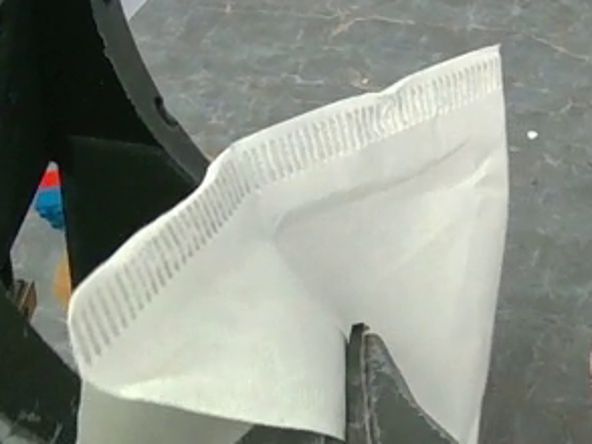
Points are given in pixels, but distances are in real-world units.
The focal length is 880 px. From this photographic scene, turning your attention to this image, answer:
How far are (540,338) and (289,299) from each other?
0.43 m

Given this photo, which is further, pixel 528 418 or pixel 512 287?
pixel 512 287

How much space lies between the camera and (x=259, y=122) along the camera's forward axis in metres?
0.74

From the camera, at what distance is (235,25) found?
2.701ft

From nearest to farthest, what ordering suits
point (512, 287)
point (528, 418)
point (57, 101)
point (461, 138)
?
point (461, 138), point (57, 101), point (528, 418), point (512, 287)

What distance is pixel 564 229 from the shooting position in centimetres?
55.9

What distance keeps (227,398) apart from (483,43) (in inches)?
24.32

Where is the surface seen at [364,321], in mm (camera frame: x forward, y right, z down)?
(139, 11, 16)

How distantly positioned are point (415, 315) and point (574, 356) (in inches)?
15.53

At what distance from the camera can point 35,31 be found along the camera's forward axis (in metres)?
0.19

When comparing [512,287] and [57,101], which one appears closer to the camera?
[57,101]

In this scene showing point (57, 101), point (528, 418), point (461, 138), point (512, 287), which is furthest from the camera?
point (512, 287)

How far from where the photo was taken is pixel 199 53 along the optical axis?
822 millimetres

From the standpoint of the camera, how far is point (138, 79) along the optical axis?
0.20m

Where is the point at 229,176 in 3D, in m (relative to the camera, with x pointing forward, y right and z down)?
(0.133, -0.010, -0.007)

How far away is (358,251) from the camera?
14.4cm

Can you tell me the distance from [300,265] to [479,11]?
61.5 centimetres

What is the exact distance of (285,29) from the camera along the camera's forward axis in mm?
791

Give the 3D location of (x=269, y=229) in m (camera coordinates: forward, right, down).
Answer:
(0.133, -0.004, 0.001)

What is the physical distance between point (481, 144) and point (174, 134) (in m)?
0.08

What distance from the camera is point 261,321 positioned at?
12.2cm

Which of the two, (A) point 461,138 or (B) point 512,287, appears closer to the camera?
(A) point 461,138

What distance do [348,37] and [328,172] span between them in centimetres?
62.6
